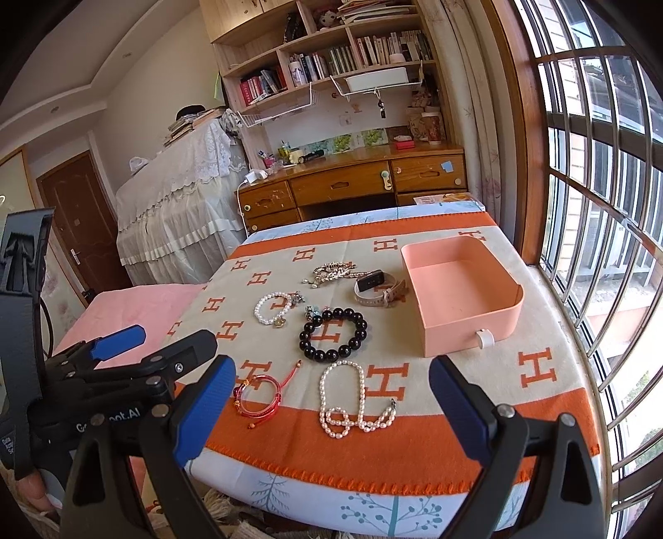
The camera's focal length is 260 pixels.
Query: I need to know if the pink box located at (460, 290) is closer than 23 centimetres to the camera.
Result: No
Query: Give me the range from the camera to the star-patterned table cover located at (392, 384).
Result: I don't see the star-patterned table cover anywhere in the frame.
